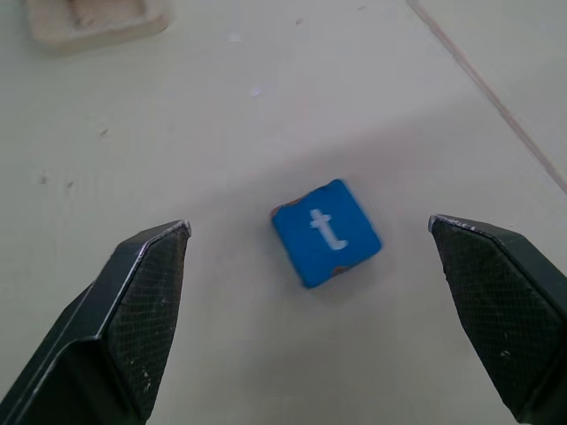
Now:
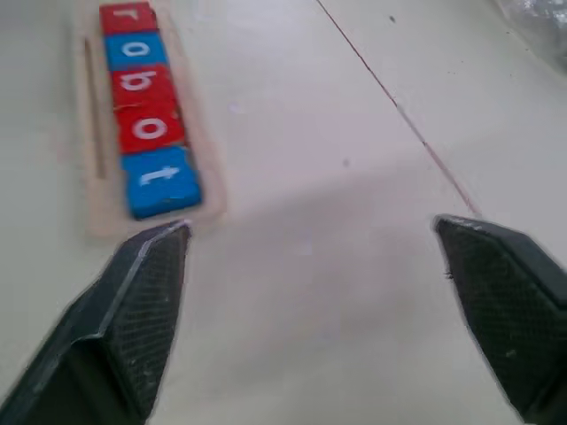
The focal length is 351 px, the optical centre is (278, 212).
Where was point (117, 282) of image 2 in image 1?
on the gripper
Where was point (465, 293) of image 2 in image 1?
on the gripper
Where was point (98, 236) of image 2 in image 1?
[51, 65]
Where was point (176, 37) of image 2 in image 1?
out of view
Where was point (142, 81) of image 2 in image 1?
out of view
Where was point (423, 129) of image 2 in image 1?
out of view
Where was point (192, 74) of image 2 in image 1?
out of view
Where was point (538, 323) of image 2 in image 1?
on the gripper
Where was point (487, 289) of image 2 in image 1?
on the gripper
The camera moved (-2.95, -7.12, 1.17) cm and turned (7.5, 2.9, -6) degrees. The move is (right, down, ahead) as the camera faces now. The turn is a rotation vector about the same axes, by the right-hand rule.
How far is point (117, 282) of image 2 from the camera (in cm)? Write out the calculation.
In image 1: it moves with the camera, so can't triangulate
Estimated depth ≈ 6.5 cm
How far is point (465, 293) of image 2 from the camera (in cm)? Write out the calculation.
In image 1: it moves with the camera, so can't triangulate
Estimated depth ≈ 8.8 cm
